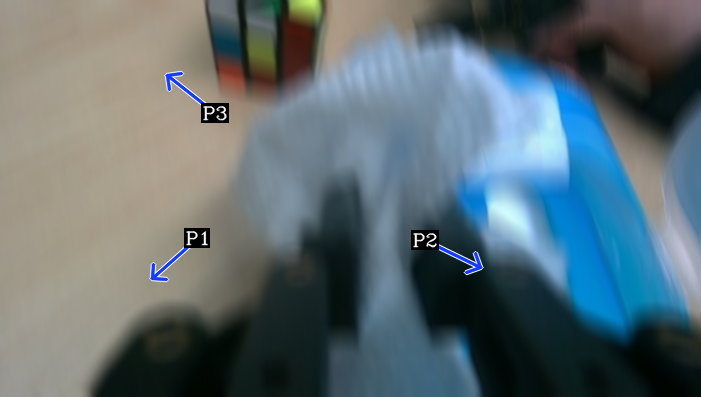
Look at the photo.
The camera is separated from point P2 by 7.1 cm.
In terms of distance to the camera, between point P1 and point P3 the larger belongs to point P3.
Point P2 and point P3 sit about 20.9 cm from each other.
